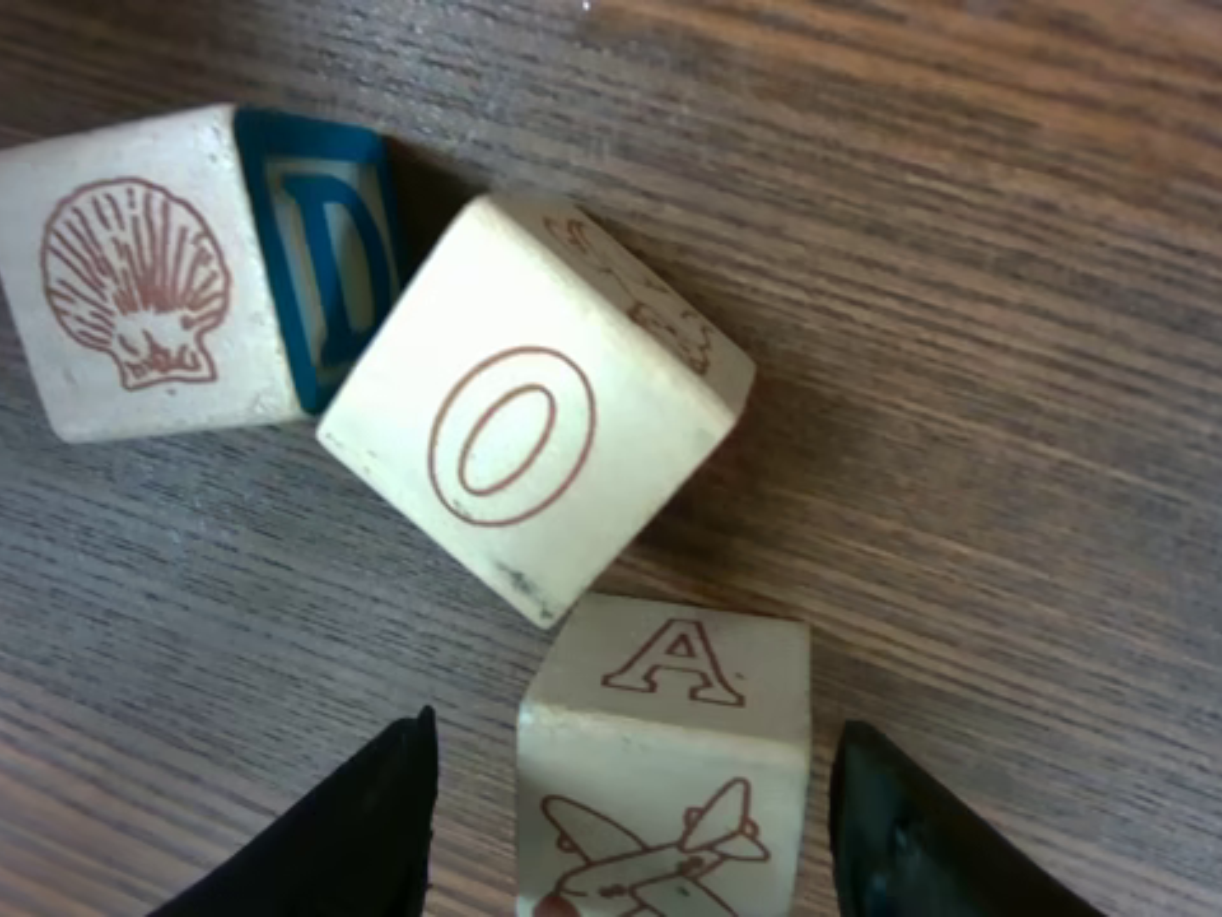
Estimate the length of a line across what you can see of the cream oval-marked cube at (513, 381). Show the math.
Physical size ≈ 2.9 cm
Opposite edges: (408, 292), (661, 506)
Size in pixels = √((661 − 408)² + (506 − 292)²) = 331 px
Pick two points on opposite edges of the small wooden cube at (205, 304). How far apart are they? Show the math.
Physical size ≈ 2.9 cm
Opposite edges: (167, 115), (230, 427)
Size in pixels = √((230 − 167)² + (427 − 115)²) = 318 px
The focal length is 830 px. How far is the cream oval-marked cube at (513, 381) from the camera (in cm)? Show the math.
Depth = focal length × physical size / size in pixels = 830 × 2.9 / 331 = 7.3 cm
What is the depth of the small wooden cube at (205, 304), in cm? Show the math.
Depth = focal length × physical size / size in pixels = 830 × 2.9 / 318 = 7.6 cm
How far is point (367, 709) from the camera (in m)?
0.126
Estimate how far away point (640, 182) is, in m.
0.097
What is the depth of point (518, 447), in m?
0.075
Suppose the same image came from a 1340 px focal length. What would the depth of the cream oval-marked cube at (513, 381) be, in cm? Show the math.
Depth = focal length × physical size / size in pixels = 1340 × 2.9 / 331 = 11.7 cm
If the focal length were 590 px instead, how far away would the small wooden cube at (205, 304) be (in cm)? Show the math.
Depth = focal length × physical size / size in pixels = 590 × 2.9 / 318 = 5.4 cm
